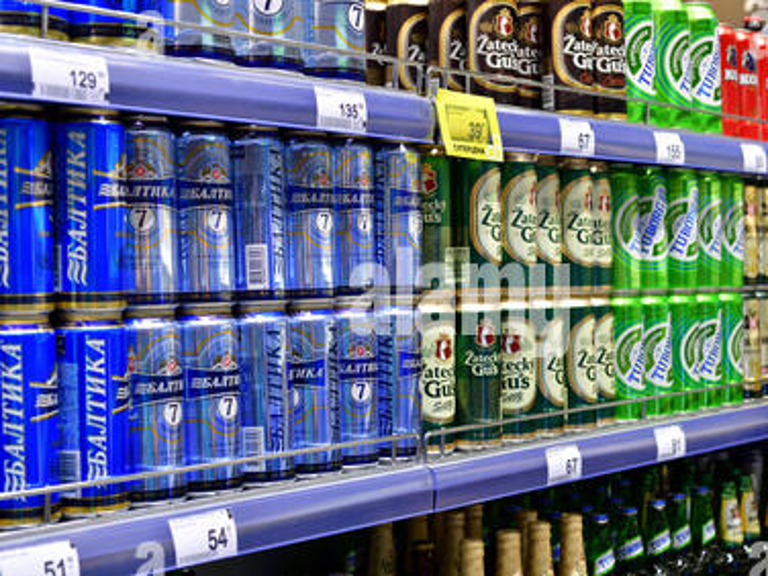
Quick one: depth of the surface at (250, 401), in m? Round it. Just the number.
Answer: 1.51
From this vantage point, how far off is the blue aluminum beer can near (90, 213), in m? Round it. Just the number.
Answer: 1.39
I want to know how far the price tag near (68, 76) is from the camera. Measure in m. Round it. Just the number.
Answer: 1.33
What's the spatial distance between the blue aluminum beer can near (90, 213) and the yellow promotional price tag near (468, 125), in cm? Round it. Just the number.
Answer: 42
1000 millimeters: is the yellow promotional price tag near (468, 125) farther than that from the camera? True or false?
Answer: True.
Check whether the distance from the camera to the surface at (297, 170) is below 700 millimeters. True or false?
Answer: False.
